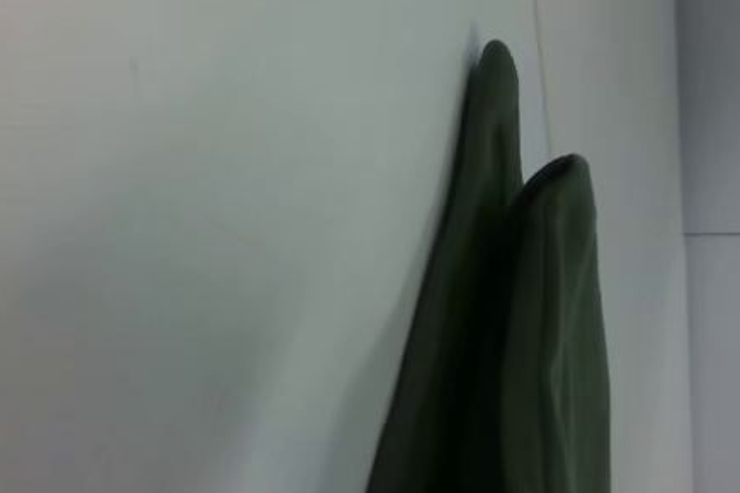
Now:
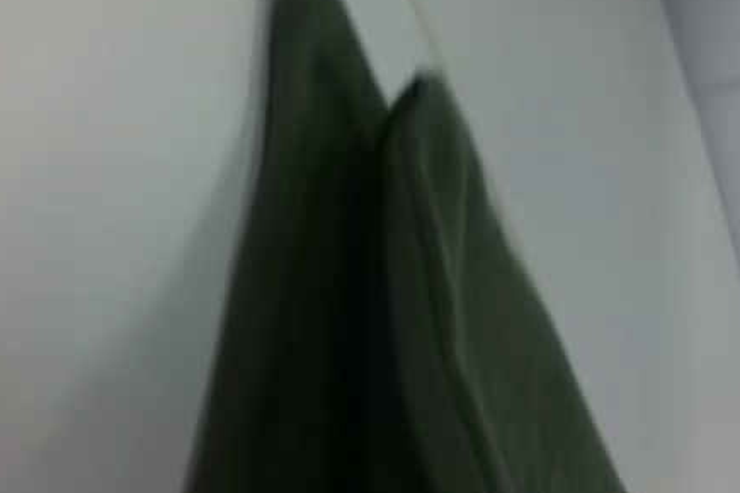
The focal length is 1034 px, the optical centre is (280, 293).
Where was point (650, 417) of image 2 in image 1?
out of view
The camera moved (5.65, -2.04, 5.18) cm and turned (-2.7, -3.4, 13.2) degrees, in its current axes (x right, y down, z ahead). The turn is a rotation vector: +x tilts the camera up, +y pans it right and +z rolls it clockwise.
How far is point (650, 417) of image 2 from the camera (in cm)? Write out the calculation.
Match in image 1: out of view, so can't triangulate
Estimated depth ≈ 53.5 cm
